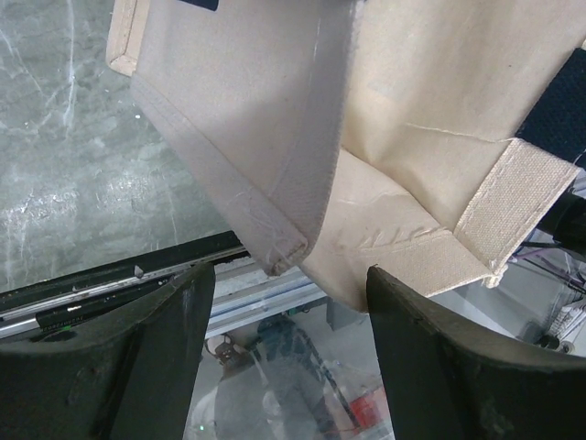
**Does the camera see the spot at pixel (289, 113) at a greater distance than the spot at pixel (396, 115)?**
no

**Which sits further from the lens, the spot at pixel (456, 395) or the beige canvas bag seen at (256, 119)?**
the beige canvas bag seen at (256, 119)

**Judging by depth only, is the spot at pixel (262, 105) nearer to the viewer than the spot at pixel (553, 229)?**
yes

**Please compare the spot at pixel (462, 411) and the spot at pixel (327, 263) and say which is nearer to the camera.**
the spot at pixel (462, 411)

